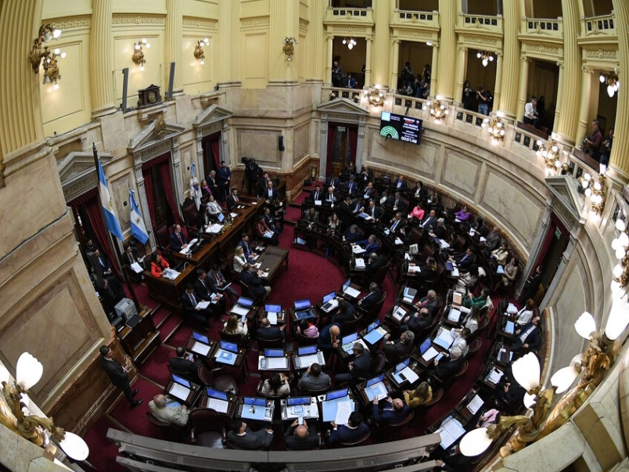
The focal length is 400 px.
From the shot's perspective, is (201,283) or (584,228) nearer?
(584,228)

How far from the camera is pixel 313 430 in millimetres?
6332

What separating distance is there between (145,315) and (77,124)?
15.6 ft

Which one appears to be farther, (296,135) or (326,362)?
(296,135)

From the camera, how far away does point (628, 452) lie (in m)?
2.74

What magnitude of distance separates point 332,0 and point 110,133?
41.4 feet

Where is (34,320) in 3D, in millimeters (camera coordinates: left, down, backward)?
(4102, 1240, -5802)

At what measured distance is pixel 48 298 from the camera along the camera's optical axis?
5987 mm

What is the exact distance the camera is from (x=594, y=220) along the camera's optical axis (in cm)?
735

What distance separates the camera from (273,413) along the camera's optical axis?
22.2 ft

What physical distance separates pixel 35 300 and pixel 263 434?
391 cm

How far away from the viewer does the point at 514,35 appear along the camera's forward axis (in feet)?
37.0

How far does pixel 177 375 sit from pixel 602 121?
41.0ft

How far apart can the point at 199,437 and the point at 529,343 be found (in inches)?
250

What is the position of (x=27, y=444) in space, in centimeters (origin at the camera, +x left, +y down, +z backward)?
(238, 173, -328)

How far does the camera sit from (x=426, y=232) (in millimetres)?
11924

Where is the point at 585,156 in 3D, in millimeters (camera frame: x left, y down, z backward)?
(-5953, -1752, -8927)

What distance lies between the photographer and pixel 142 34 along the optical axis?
36.5 ft

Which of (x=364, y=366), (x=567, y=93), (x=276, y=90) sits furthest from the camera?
(x=276, y=90)

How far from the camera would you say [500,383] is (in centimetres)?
701

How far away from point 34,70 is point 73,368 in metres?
4.60

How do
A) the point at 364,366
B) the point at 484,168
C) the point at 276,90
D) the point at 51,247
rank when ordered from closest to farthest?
the point at 51,247, the point at 364,366, the point at 484,168, the point at 276,90
